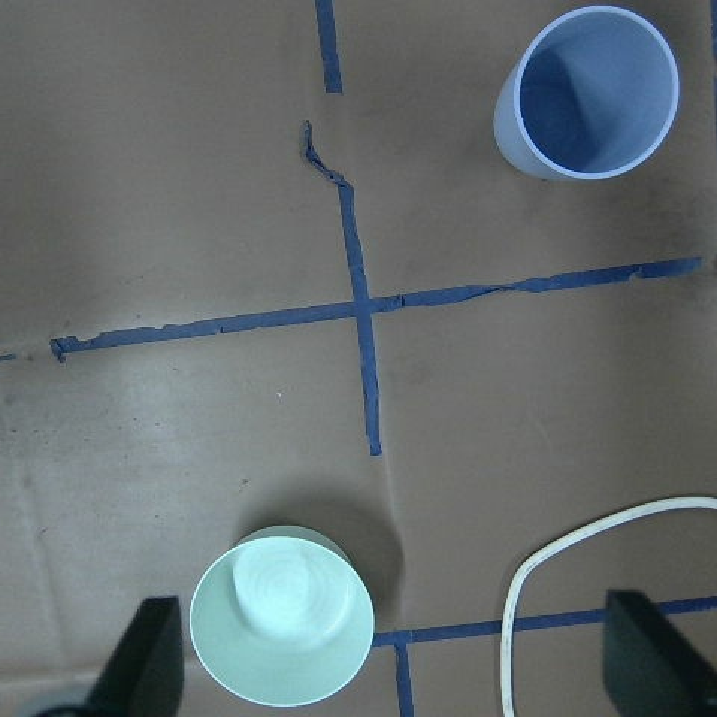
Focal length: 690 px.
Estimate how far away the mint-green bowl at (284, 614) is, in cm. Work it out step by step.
True span ≈ 11.6 cm
Opposite edges: (210, 674), (353, 569)
Span in the image = √((353 − 210)² + (674 − 569)²) = 177 px
Depth = focal length × true span / span in the image = 690 × 11.6 / 177 = 45.2 cm
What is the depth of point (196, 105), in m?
0.43
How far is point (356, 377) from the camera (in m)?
0.46
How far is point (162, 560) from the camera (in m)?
0.48
